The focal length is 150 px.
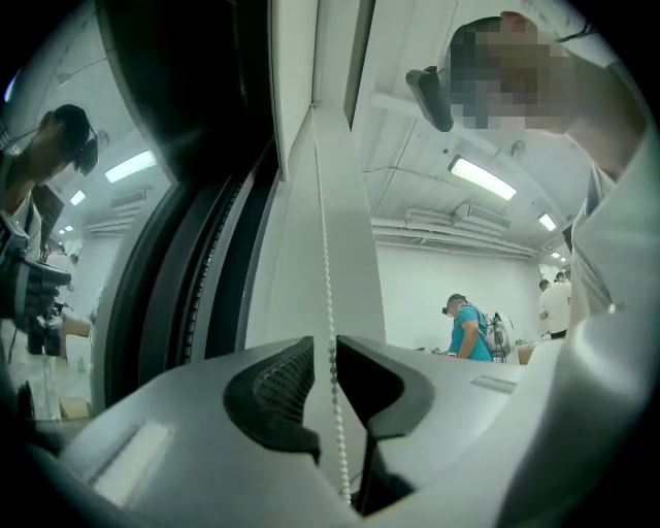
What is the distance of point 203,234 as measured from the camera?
0.641 feet

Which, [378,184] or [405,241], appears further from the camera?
[405,241]

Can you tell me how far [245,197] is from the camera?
0.270 metres

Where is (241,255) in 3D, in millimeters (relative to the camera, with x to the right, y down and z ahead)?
(-141, -11, 238)

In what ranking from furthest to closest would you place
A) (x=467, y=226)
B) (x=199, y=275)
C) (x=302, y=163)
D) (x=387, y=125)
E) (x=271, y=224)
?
1. (x=467, y=226)
2. (x=387, y=125)
3. (x=302, y=163)
4. (x=271, y=224)
5. (x=199, y=275)

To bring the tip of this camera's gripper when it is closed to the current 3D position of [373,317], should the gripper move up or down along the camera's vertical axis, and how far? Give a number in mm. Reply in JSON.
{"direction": "down", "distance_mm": 41}

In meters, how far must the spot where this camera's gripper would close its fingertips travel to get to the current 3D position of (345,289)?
0.161

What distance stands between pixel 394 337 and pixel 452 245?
195.8cm

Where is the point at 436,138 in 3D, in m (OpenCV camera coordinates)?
(1.087, -1.229, 1.113)

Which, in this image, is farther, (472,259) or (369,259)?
(472,259)

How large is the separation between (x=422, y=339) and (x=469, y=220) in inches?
74.78

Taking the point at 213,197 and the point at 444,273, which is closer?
the point at 213,197

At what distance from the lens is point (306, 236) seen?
310 millimetres

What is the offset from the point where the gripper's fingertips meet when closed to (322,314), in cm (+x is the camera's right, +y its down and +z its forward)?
(-1.7, 3.2, 13.8)

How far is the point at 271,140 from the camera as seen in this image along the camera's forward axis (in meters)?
0.347

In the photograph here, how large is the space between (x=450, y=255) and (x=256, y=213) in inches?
121.71

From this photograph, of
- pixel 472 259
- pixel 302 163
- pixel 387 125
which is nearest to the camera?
pixel 302 163

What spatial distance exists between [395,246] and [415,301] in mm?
876

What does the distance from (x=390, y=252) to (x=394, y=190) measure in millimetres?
908

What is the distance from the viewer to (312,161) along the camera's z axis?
43.2 centimetres

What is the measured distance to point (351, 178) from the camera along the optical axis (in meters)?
0.405

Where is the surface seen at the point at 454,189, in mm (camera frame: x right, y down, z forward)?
(1693, -972, 1626)

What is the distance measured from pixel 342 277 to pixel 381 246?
85.80 inches

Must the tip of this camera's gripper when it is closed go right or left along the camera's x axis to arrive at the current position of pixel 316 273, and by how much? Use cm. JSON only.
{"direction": "left", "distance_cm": 2.9}

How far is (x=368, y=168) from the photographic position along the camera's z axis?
155.9 centimetres

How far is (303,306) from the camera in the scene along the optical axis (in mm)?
250

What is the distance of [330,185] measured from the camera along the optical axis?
387mm
